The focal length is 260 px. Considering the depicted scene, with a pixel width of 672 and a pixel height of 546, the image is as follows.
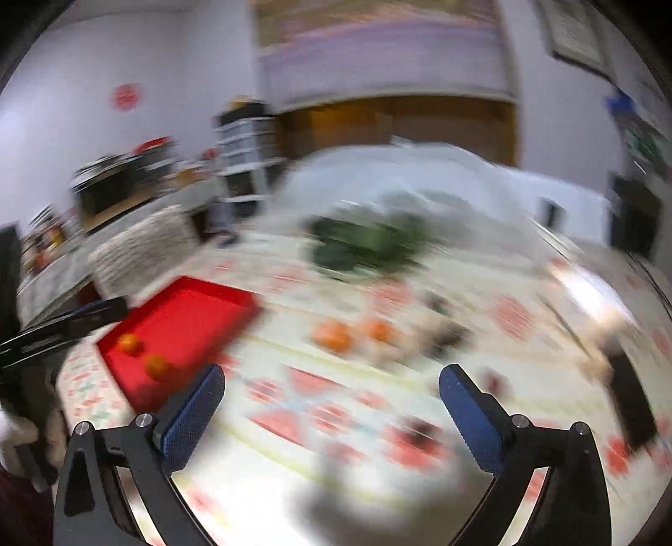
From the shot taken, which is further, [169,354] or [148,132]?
[148,132]

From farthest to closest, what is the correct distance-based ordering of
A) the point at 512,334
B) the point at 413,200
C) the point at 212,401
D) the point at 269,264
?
the point at 413,200 → the point at 269,264 → the point at 512,334 → the point at 212,401

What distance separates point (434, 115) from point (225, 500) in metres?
1.645

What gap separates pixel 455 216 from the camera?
0.431 meters

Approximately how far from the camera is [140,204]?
1122mm

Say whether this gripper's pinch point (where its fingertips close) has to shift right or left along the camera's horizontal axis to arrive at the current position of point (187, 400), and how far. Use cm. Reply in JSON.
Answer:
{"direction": "left", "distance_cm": 5.2}

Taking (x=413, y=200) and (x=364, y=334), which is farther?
(x=413, y=200)

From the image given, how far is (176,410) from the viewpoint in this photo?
68mm

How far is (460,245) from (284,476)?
0.449 meters

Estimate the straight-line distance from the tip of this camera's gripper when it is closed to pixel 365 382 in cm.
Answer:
13.8

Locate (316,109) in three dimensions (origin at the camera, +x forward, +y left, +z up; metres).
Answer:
(1.403, 0.103, 1.191)

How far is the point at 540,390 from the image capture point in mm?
190

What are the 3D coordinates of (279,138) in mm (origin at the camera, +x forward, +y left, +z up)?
(1520, 361, 1032)

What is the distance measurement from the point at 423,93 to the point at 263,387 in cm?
144.1

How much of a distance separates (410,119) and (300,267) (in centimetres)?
128.4

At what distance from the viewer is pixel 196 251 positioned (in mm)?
646

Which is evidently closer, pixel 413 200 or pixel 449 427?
pixel 449 427

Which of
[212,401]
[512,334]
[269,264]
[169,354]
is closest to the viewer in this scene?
[212,401]

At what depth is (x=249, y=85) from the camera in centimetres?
130.7

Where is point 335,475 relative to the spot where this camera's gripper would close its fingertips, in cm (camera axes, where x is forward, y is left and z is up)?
(4.3, -0.2, -11.5)

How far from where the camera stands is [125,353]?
1.001 ft

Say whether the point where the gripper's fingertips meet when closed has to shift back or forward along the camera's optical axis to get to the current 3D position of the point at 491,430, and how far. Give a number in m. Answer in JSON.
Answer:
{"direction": "back", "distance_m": 0.069}

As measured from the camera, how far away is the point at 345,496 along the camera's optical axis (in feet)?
0.507

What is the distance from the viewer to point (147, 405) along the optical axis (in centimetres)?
23.2

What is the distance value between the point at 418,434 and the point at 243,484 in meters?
0.160

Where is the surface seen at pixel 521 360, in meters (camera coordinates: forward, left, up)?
(0.229, -0.217, -0.081)

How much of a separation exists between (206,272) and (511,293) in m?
0.587
